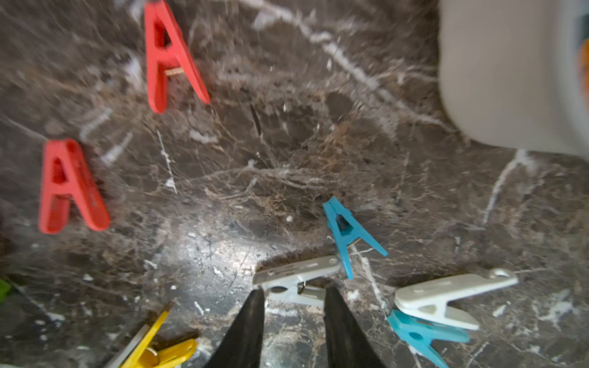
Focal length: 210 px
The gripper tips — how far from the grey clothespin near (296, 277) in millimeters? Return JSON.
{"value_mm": 29}
